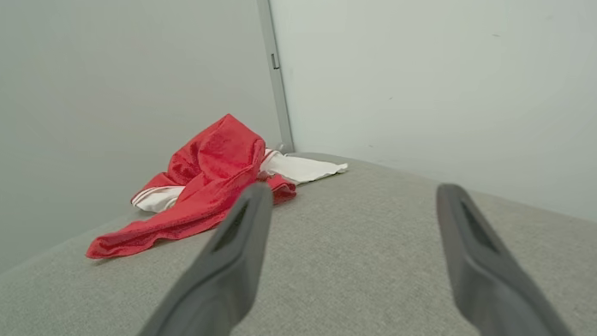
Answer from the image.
Depth estimate for the spot at [195, 291], please. Report lengths in cm.
7.9 cm.
What depth does the camera see the spot at [425, 268] at, in cm?
34.4 cm.
Is the spot at [394, 178] in front of the spot at [10, 310], as seen from the camera? (Y/N)
N.
